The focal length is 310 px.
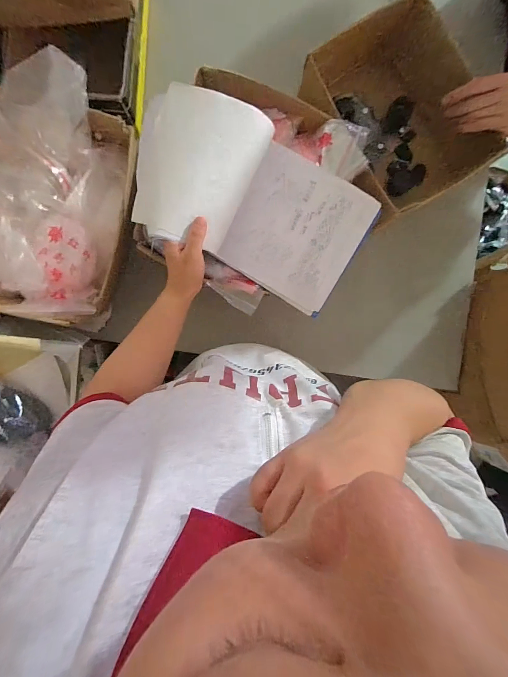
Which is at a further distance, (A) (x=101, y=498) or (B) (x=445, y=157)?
(B) (x=445, y=157)

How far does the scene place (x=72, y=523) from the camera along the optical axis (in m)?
0.20

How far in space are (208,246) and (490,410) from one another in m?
0.66

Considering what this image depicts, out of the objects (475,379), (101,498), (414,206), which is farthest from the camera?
(475,379)

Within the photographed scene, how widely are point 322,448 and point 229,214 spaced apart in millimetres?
387

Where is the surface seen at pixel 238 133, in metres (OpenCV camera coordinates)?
(-0.023, -0.296, 0.441)

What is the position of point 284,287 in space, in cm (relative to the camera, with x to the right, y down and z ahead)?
(5.1, -8.4, 50.9)

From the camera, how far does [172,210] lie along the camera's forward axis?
44.3cm

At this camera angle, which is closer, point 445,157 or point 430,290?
point 445,157

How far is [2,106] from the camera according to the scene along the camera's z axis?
46.4cm

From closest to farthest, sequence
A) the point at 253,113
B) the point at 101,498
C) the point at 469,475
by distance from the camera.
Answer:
the point at 101,498
the point at 469,475
the point at 253,113

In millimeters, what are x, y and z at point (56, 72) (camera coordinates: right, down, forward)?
(-294, -395, 454)

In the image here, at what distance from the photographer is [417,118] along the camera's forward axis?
61.1 centimetres

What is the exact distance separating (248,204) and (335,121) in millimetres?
207

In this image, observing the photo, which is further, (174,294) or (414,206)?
(414,206)

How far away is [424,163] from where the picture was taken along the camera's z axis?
635 millimetres

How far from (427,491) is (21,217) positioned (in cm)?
67.0

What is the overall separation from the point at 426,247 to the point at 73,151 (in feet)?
2.28

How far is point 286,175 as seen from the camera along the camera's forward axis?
0.51 meters

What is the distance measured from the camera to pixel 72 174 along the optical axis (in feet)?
1.69

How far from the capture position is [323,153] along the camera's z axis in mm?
525

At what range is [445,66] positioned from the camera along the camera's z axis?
0.54m

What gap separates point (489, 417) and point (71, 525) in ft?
2.52
